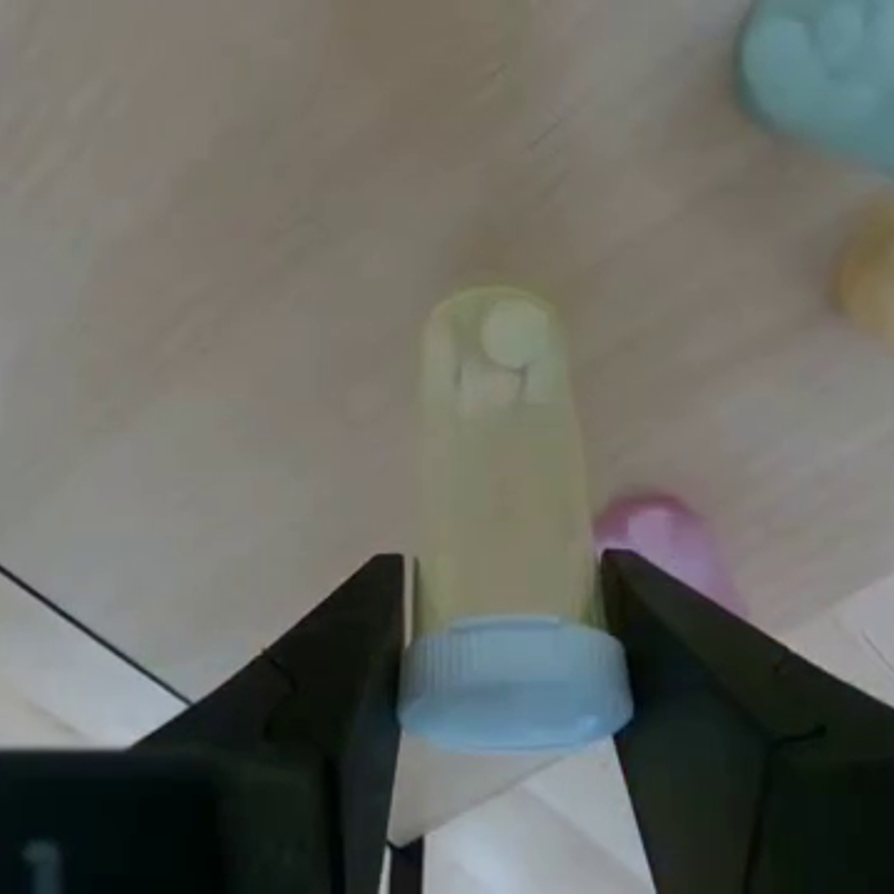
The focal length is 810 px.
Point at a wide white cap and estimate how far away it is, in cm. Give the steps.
Pixel: (512, 679)
Edge pixels: (403, 684), (627, 684)
Size in the image = 627 - 403 = 224 px
True size ≈ 2.4 cm
Depth = focal length * true size / size in the image = 810 * 2.4 / 224 = 8.7 cm
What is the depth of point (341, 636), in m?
0.08
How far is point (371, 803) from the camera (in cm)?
8.6
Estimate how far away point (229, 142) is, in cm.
11.8
